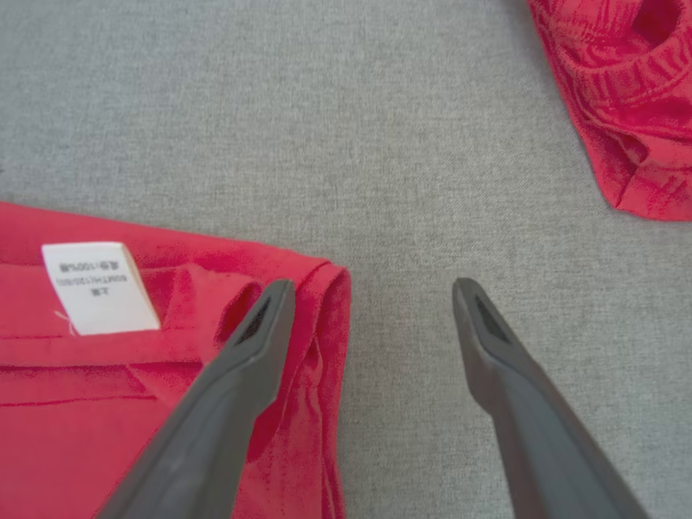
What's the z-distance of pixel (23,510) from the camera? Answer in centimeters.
14 cm.
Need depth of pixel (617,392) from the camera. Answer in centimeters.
14 cm.
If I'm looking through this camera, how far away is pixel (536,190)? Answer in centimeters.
16 cm.
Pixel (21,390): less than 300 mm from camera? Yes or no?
Yes.
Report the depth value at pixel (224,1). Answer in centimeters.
20 cm.
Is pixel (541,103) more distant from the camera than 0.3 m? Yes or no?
No.
